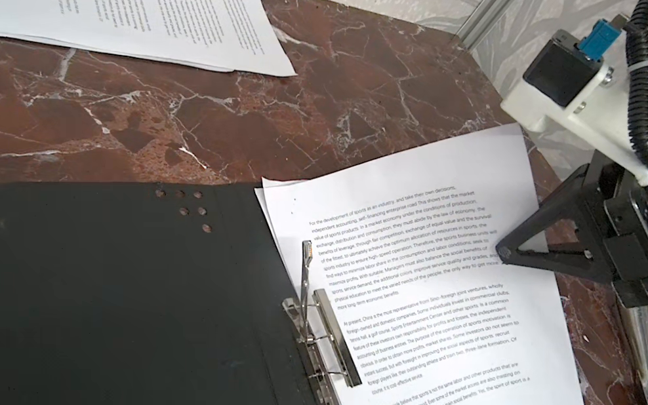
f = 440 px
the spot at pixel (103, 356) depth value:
0.243 m
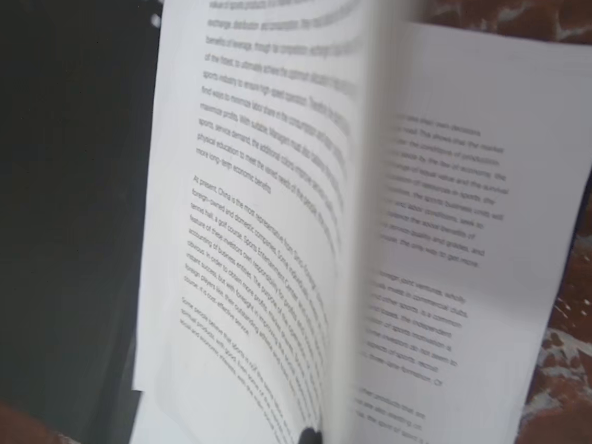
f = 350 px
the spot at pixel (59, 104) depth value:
0.280 m
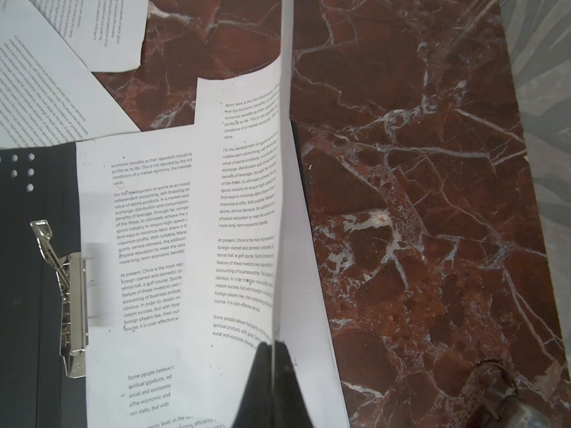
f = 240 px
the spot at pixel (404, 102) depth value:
0.284 m
